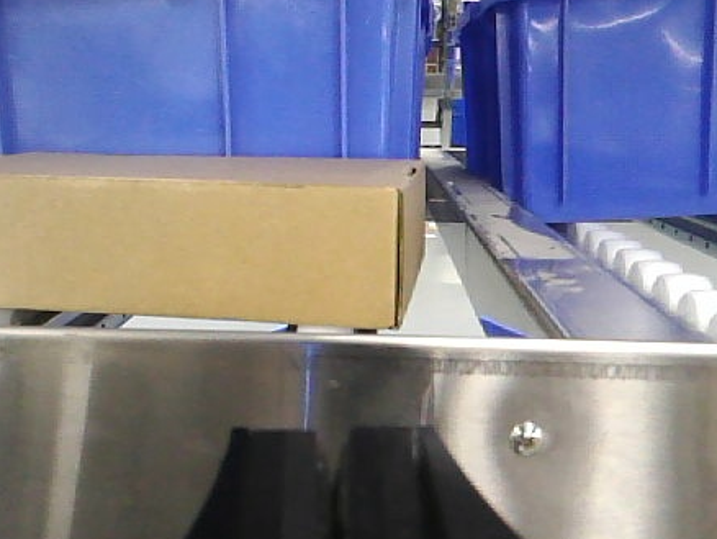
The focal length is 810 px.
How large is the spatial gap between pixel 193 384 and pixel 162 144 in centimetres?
30.2

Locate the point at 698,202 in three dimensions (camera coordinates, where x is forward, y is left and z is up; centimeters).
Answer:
(60.8, -24.8, 4.9)

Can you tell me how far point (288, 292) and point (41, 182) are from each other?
11.5 cm

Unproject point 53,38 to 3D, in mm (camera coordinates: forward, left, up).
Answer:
(485, 185, 140)

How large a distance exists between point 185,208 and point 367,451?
0.240m

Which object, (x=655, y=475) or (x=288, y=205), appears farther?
(x=288, y=205)

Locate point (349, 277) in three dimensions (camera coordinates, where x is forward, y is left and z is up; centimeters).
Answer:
(32.4, 0.4, -0.3)

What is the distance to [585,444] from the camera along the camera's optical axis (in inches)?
9.08

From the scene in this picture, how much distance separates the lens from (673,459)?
0.753 feet

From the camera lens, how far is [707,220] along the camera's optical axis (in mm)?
637

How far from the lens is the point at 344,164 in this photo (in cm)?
43.9

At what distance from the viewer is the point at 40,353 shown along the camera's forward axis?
0.228 metres

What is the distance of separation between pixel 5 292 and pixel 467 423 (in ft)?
0.731

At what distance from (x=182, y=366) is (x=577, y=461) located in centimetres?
11.4

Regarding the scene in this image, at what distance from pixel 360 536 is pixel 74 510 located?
0.175m

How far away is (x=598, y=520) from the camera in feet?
0.768

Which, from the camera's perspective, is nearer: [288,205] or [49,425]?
[49,425]

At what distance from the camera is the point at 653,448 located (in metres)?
0.229

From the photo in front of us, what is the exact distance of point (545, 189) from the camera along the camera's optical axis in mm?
614

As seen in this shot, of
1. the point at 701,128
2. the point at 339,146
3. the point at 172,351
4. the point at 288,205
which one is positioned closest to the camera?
the point at 172,351

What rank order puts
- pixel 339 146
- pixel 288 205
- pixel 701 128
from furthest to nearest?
pixel 701 128 > pixel 339 146 > pixel 288 205

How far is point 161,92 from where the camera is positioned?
0.492 meters

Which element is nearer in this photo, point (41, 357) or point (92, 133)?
point (41, 357)
